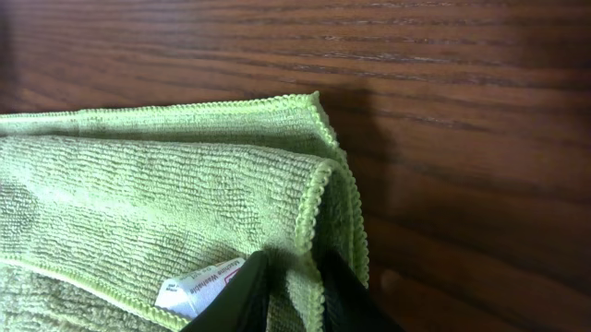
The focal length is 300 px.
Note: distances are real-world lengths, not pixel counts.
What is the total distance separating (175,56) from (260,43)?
4.8cm

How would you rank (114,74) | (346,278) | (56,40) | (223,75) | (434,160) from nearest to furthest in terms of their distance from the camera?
(346,278)
(434,160)
(223,75)
(114,74)
(56,40)

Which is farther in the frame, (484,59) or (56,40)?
(56,40)

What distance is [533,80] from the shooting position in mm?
86

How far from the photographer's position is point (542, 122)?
8.3cm

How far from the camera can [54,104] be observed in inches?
7.07

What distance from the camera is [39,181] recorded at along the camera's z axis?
0.151 m

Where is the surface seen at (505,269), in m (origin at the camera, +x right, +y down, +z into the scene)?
(0.058, 0.029, 0.080)

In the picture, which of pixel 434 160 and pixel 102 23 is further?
pixel 102 23

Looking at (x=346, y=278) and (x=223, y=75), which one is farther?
(x=223, y=75)

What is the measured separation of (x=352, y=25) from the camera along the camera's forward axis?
112mm

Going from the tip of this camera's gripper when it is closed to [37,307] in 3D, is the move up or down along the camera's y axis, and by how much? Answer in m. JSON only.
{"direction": "down", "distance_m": 0.036}

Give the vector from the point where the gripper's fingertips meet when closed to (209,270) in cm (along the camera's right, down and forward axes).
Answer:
(-2.8, 0.1, 0.6)

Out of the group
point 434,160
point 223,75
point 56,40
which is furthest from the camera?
point 56,40

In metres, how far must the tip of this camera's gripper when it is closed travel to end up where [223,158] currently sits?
0.044

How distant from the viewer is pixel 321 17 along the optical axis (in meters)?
0.118

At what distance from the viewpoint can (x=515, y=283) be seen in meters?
0.079

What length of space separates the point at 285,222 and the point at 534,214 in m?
0.067

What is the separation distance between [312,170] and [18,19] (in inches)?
10.60

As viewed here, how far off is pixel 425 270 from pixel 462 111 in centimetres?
5.0

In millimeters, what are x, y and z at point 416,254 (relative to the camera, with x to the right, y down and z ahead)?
(37, 27, 90)

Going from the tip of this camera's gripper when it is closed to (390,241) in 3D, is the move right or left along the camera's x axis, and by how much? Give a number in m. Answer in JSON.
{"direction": "right", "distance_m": 0.031}

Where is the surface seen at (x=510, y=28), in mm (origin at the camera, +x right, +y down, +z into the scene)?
(67, -42, 91)

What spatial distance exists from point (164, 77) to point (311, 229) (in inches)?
4.43

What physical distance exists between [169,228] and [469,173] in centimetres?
11.0

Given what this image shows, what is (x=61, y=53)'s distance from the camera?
0.187 metres

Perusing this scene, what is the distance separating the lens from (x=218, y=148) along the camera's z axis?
0.343ft
